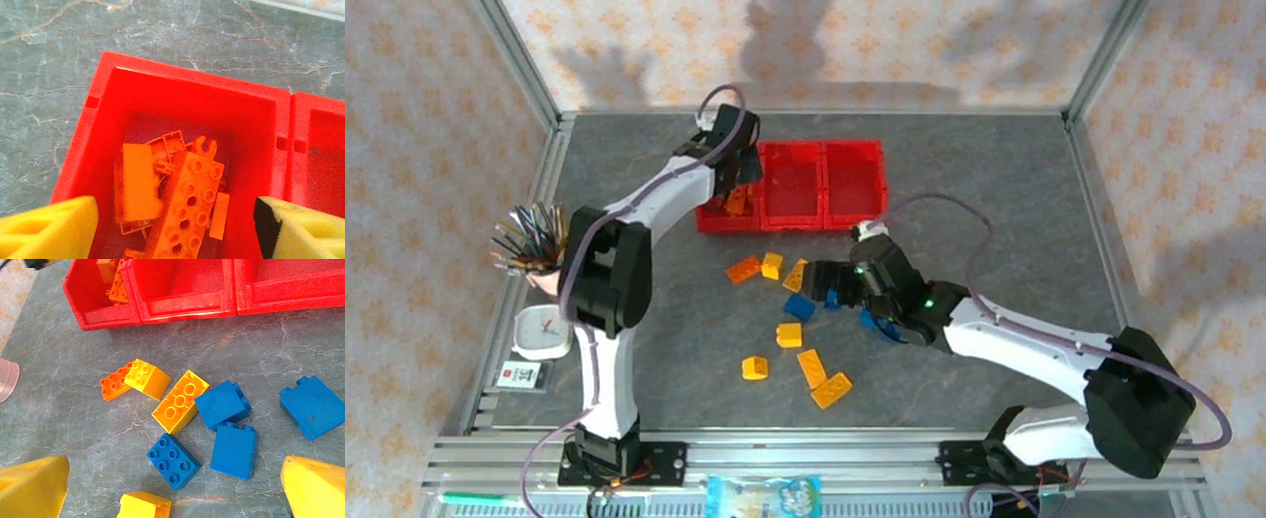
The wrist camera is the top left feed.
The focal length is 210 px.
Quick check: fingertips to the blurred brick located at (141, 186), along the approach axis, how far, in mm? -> 41 mm
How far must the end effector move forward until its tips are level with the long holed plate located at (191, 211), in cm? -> 3.0 cm
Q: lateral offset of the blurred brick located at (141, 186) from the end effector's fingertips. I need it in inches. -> 0.8 in left
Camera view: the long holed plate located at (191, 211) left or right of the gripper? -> right
